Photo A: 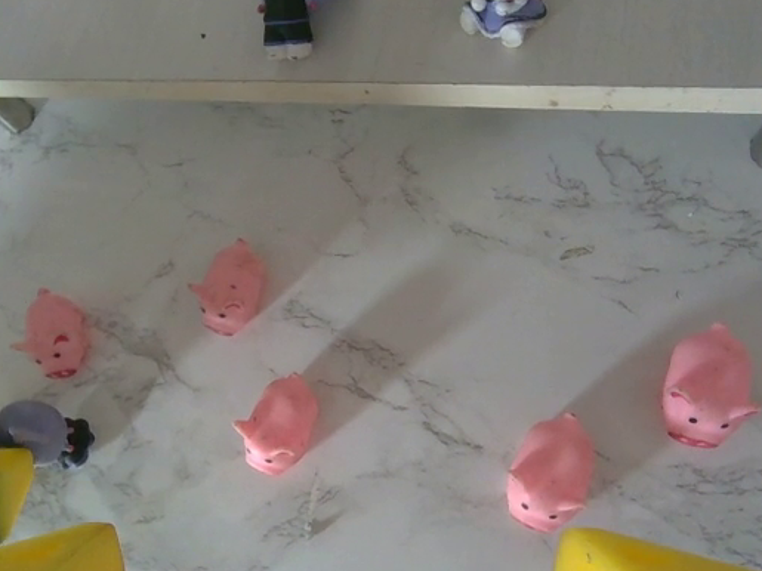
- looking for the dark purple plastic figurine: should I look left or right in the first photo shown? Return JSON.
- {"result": "left"}
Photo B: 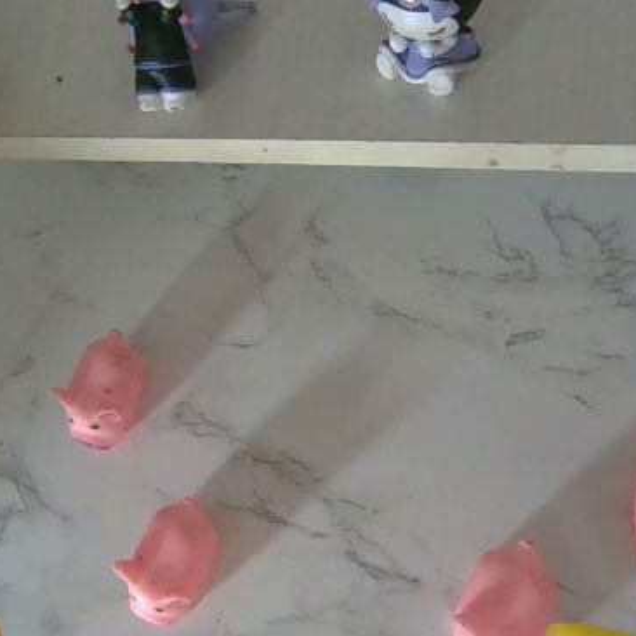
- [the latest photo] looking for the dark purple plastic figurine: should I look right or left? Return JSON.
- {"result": "left"}
